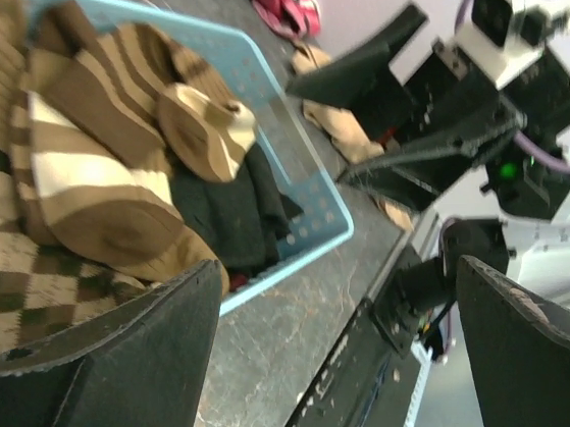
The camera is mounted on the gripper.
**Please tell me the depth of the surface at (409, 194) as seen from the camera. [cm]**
The surface at (409, 194) has a depth from the camera of 30.9 cm.

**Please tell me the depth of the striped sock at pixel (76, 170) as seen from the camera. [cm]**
The striped sock at pixel (76, 170) has a depth from the camera of 26.5 cm.

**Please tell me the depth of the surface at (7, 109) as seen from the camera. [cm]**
The surface at (7, 109) has a depth from the camera of 27.8 cm.

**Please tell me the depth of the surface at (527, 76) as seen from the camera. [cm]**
The surface at (527, 76) has a depth from the camera of 33.4 cm.

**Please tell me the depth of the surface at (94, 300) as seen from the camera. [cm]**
The surface at (94, 300) has a depth from the camera of 25.4 cm.

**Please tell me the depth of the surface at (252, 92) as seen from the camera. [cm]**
The surface at (252, 92) has a depth from the camera of 41.3 cm.

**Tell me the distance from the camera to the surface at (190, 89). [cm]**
The surface at (190, 89) is at a depth of 32.7 cm.

